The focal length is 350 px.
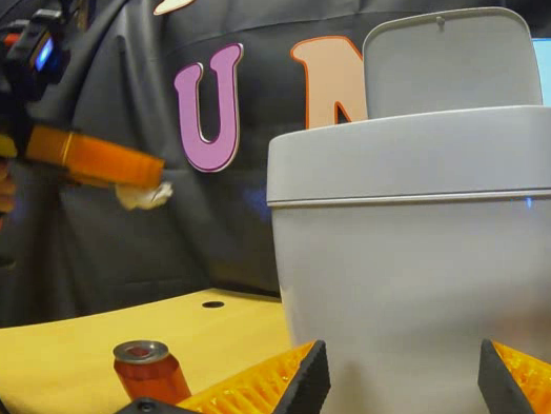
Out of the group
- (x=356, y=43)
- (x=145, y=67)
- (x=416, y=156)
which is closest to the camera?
(x=416, y=156)

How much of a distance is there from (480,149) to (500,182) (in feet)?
0.07

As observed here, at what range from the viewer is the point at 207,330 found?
622 millimetres

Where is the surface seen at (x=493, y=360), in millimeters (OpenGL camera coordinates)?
(83, -75, -103)

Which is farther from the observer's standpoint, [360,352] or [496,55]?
[496,55]

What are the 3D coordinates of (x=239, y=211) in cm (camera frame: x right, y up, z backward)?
(-8.6, -1.1, -78.7)

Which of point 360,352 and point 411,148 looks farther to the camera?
point 360,352

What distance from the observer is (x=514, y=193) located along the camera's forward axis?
11.9cm

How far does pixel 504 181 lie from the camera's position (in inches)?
4.80

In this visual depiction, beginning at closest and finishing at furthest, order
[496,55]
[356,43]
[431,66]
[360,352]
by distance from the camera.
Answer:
[360,352], [496,55], [431,66], [356,43]

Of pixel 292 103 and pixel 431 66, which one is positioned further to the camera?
pixel 292 103

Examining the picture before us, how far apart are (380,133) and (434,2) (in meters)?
0.65

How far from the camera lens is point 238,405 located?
97mm

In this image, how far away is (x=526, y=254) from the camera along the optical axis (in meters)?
0.12

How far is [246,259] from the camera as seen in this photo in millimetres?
826

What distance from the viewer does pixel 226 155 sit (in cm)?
76.6

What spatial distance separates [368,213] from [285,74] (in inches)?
23.90

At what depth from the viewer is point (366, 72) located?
1.112ft

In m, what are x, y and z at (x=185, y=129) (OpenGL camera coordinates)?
(-0.242, 0.213, -0.820)

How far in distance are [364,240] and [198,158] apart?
704 millimetres

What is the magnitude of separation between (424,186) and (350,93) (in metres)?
0.54

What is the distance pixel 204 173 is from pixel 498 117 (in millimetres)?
746

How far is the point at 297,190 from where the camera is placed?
190 millimetres
